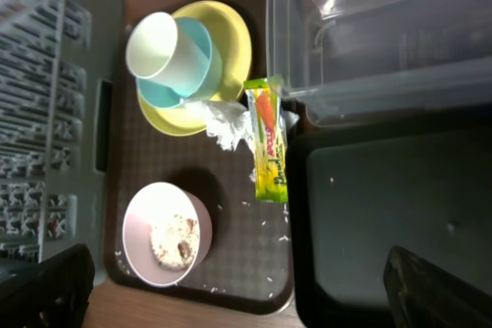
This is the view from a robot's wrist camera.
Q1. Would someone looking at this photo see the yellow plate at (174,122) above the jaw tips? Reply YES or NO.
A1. YES.

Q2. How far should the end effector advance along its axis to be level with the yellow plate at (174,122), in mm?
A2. Close to 324 mm.

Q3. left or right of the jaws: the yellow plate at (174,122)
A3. Left, as far as I can tell.

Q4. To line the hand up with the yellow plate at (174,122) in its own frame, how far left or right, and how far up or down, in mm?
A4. Move 86 mm to the left and 49 mm down.

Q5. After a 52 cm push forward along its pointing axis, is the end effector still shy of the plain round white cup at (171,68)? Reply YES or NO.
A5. NO

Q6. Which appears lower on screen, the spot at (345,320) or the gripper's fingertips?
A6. In the 2D image, the spot at (345,320) appears lower than the gripper's fingertips.

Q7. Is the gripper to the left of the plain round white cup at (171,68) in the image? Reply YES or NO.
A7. NO

